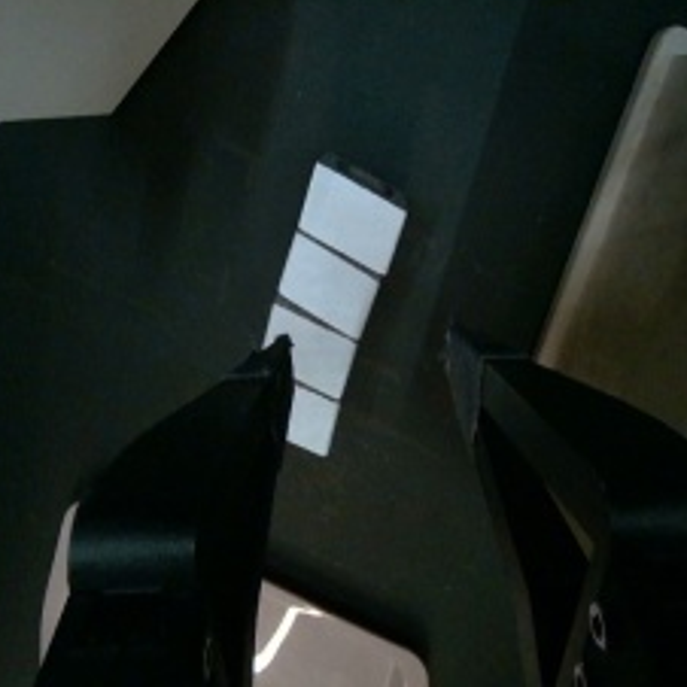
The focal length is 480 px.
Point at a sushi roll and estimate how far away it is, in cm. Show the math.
Pixel: (338, 290)
Opposite edges: (282, 291), (366, 319)
Span in the image = sqrt((366 - 282)^2 + (319 - 291)^2) = 89 px
Physical span ≈ 3.5 cm
Depth = focal length * physical span / span in the image = 480 * 3.5 / 89 = 18.9 cm
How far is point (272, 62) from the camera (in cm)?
21.4
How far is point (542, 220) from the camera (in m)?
0.215
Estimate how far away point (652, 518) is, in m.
0.071
